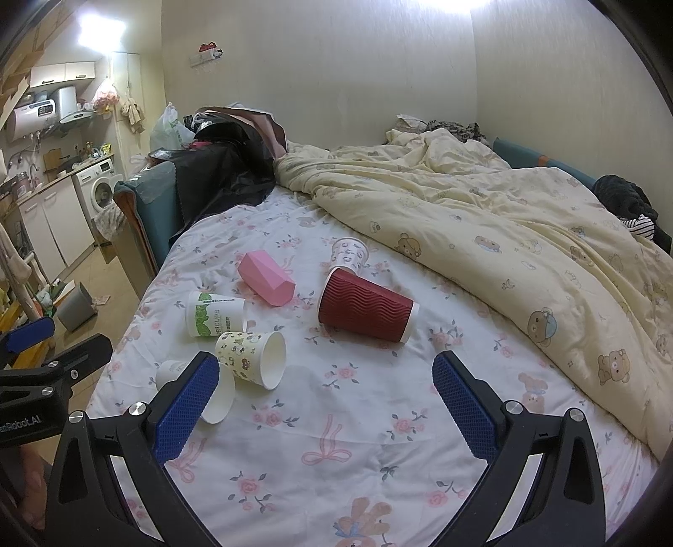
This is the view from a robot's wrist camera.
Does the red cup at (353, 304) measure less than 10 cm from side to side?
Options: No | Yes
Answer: Yes
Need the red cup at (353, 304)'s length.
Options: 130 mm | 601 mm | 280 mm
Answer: 130 mm
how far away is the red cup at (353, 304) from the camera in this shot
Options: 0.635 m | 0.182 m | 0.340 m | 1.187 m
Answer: 0.340 m
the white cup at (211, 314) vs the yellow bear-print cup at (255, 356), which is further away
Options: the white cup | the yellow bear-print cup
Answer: the white cup
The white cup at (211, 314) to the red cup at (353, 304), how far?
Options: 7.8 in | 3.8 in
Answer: 7.8 in
